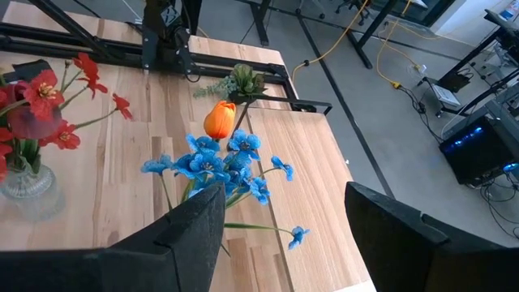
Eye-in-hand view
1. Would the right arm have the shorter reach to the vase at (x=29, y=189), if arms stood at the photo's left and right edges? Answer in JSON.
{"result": "no"}
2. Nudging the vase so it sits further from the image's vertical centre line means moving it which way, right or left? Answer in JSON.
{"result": "left"}
